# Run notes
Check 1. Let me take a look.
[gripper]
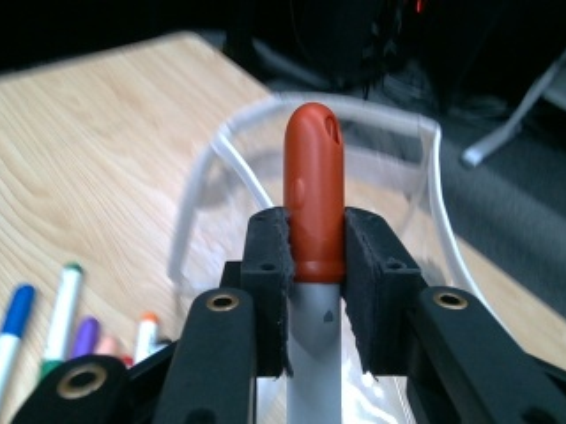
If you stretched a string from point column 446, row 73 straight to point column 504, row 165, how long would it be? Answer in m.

0.47 meters

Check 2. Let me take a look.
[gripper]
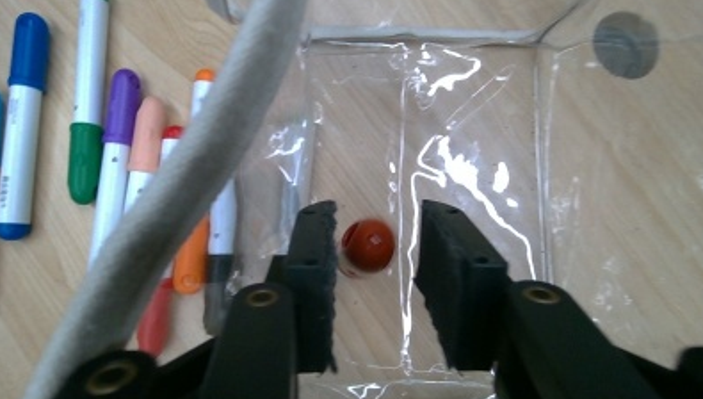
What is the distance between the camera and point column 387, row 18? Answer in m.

0.26 meters

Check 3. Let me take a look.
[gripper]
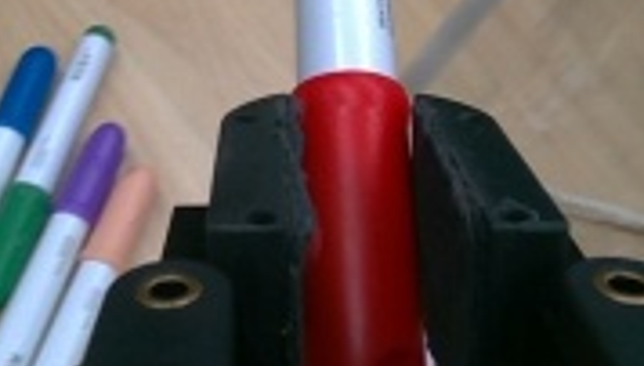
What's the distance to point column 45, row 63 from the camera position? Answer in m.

0.31 meters

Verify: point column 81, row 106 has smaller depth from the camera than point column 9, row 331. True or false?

false

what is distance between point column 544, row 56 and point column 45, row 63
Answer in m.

0.27 meters

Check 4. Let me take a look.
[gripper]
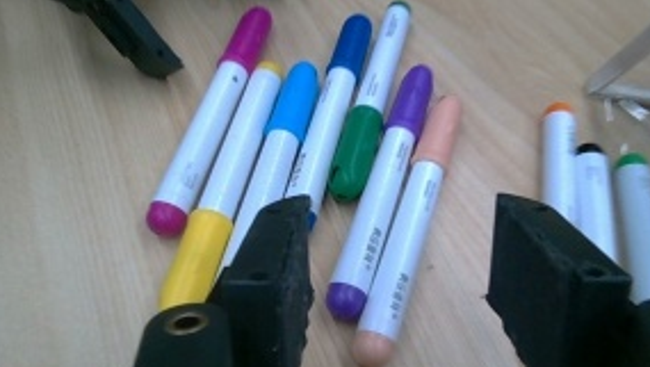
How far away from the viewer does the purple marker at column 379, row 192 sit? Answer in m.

0.20 meters

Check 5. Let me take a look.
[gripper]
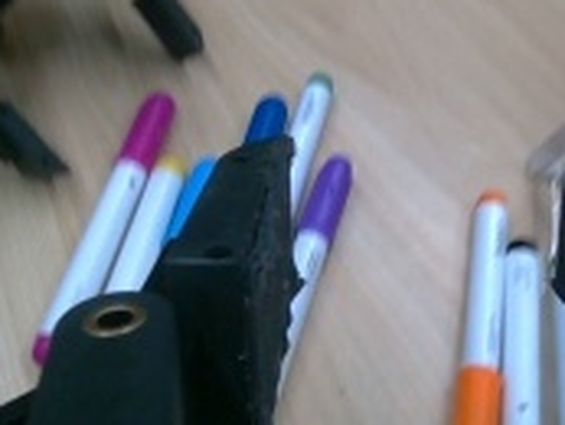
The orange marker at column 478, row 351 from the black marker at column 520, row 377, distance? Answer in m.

0.02 meters

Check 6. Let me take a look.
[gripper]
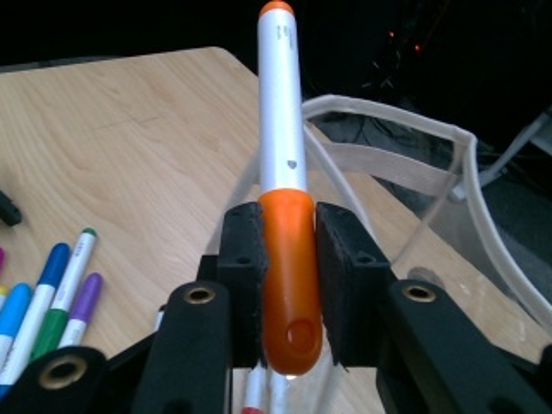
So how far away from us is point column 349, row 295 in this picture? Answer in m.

0.07 meters

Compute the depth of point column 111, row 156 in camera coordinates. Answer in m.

0.45 meters

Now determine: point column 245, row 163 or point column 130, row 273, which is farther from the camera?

point column 245, row 163

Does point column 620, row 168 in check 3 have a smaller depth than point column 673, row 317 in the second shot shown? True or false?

false

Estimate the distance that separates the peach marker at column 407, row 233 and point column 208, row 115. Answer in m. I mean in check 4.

0.10 meters

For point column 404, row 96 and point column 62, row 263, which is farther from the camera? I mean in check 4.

point column 404, row 96

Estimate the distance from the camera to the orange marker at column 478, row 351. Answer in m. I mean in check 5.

0.28 meters

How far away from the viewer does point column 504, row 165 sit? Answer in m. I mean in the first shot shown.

1.66 meters

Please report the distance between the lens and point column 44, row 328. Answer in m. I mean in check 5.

0.28 meters

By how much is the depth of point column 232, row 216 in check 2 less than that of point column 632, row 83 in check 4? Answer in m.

0.05 meters

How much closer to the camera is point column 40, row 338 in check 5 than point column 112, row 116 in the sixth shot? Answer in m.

0.22 meters

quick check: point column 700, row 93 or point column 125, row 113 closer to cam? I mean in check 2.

point column 125, row 113

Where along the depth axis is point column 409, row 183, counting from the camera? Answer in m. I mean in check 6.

0.32 meters

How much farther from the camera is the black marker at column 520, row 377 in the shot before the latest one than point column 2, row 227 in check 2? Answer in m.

0.06 meters

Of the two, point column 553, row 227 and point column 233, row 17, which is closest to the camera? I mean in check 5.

point column 553, row 227

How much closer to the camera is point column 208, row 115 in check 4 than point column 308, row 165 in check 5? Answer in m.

0.11 meters

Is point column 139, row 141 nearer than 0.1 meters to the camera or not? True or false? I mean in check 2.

false

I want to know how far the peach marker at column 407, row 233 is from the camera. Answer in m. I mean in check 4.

0.19 meters

